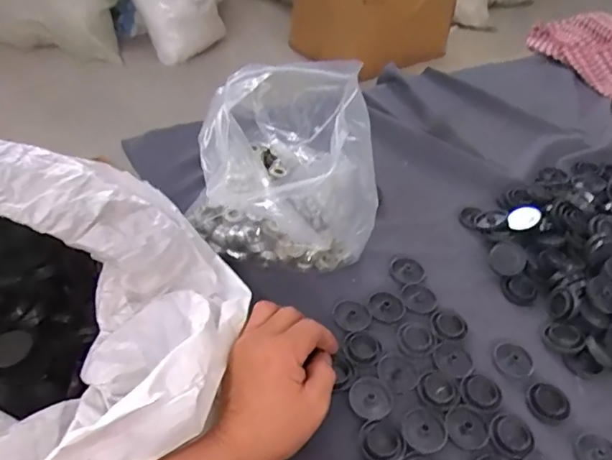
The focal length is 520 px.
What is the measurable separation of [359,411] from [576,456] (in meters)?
0.17

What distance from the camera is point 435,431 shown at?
39.4 centimetres

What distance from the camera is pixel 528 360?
17.57 inches

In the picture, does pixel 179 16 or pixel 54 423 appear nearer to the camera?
pixel 54 423

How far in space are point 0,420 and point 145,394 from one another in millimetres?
104

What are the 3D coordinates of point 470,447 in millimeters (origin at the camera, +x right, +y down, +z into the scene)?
(122, 162, 388)

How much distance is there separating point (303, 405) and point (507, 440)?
0.527ft

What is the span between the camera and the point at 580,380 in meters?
0.44

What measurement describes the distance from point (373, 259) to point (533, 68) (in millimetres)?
555

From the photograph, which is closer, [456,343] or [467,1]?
[456,343]

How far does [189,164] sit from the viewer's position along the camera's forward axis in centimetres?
59.7

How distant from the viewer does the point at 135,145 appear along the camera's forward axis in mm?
619

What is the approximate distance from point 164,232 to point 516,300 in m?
0.34

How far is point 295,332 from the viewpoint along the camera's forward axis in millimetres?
386

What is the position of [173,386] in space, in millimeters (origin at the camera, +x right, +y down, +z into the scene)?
(-87, 103, 344)

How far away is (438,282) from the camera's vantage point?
50.8 cm

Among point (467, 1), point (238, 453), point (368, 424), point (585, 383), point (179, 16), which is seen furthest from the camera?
point (467, 1)

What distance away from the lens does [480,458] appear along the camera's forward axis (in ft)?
1.25

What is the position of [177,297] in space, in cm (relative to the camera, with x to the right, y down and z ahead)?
(-10.3, 5.4, 41.6)

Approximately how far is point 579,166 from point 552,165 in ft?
0.12

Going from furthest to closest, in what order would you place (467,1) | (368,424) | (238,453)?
(467,1)
(368,424)
(238,453)

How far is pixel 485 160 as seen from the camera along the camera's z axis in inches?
25.65

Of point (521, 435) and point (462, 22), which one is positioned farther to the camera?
point (462, 22)
